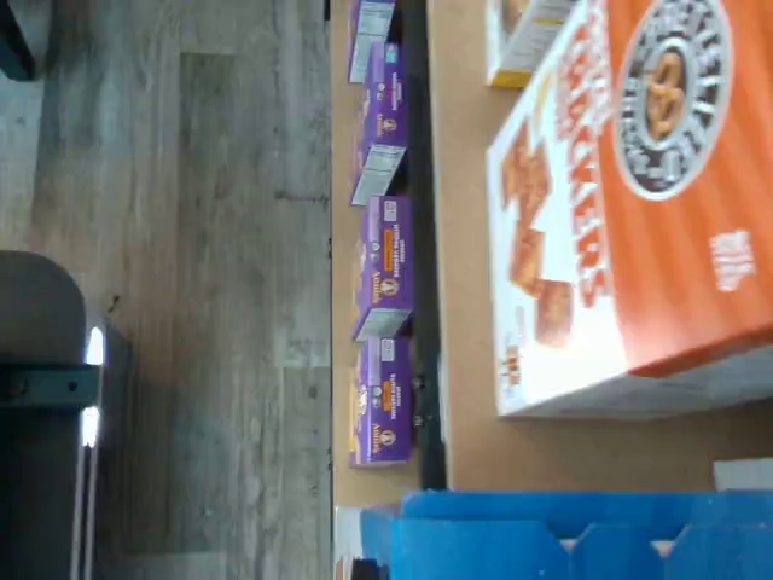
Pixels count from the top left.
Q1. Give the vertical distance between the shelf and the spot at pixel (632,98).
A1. 0.156 meters.

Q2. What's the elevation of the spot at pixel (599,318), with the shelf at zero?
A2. 0.118 meters.

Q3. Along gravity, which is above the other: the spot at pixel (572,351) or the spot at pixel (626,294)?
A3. The spot at pixel (626,294).

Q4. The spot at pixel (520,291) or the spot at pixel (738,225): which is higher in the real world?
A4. The spot at pixel (738,225).

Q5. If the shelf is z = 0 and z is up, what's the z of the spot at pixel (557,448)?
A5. 0.000 meters.

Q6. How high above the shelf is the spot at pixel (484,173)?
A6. 0.000 meters.

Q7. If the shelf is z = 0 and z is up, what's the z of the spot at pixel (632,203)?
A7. 0.150 meters.

